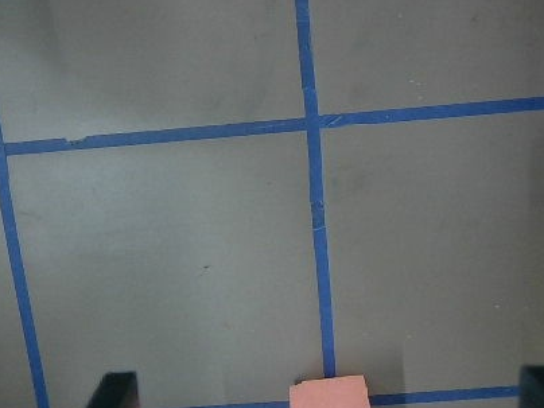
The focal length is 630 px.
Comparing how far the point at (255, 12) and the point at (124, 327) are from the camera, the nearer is the point at (255, 12).
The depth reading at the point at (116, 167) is 19.1 inches.
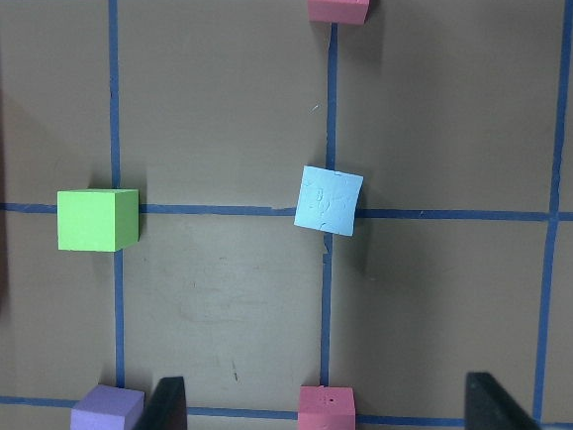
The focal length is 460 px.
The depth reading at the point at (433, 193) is 19.5 inches.
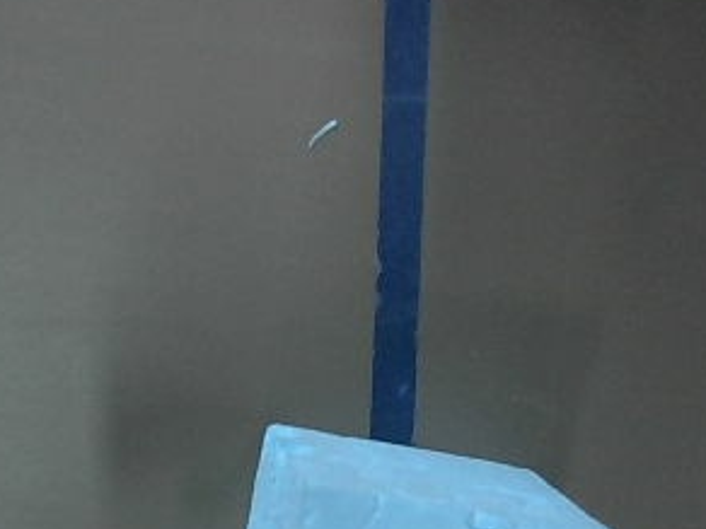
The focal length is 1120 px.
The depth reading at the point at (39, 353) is 9.4 inches.
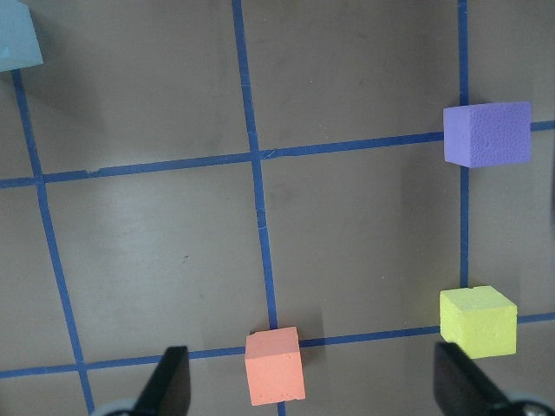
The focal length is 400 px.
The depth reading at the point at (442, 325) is 19.3 inches.
